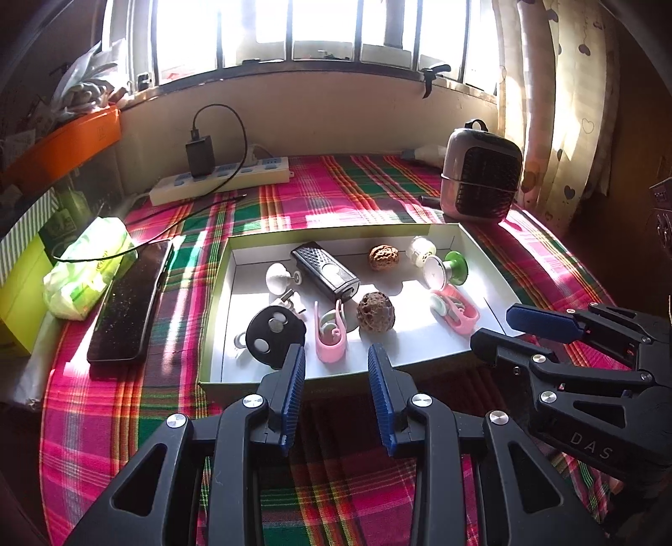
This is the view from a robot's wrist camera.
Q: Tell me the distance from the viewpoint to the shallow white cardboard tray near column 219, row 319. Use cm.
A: 17.7
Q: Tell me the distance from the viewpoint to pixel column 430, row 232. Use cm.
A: 26.0
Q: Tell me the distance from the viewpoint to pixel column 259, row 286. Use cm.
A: 22.8
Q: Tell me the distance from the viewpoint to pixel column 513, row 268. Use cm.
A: 26.7
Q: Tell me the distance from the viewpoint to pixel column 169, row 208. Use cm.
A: 35.0
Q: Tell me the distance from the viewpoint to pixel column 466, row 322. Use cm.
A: 19.0
